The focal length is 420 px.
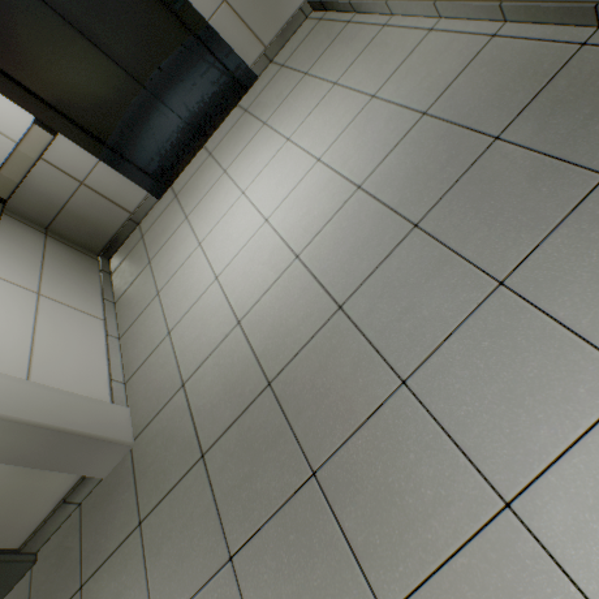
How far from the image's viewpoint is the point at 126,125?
12.3 feet

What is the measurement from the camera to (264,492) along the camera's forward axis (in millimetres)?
1758

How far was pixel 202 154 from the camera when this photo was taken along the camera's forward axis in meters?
3.89

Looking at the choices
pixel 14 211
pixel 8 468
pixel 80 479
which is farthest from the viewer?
pixel 14 211

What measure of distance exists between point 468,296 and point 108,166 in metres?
3.43

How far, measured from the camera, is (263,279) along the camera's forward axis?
7.89 ft

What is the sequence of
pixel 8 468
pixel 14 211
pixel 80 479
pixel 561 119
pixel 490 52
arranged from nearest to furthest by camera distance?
pixel 561 119
pixel 490 52
pixel 8 468
pixel 80 479
pixel 14 211

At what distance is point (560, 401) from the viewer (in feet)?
3.92

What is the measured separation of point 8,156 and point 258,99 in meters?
2.09

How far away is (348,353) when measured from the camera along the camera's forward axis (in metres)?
1.78

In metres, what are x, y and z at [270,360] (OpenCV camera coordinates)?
(-0.14, 0.29, 2.08)

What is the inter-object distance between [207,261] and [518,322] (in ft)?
6.91

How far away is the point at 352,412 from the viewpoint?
164 cm

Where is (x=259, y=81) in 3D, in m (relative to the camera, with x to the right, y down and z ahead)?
(-0.36, -2.02, 3.77)

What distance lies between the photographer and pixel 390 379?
159 centimetres

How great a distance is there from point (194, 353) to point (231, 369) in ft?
1.29

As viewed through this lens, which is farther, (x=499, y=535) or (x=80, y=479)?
(x=80, y=479)

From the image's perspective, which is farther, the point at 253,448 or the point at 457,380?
the point at 253,448

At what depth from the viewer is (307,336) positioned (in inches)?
77.8

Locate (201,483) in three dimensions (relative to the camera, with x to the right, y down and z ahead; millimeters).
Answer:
(-460, 865, 2027)

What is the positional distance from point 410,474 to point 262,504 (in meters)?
0.67

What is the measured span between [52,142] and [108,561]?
10.3 ft
